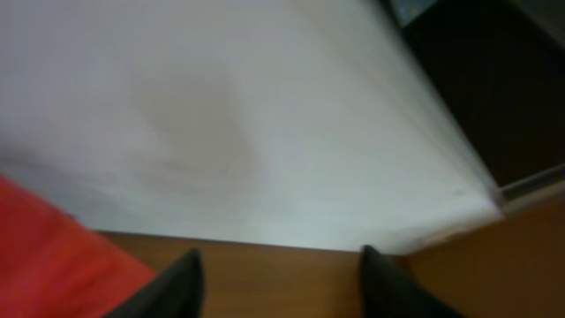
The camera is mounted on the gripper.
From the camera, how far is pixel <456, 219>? 0.774 meters
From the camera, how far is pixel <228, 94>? 0.220 meters
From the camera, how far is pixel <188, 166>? 0.289 meters
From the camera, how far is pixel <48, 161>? 0.239 meters
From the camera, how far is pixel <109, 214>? 0.337 meters
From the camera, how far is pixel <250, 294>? 0.487 meters
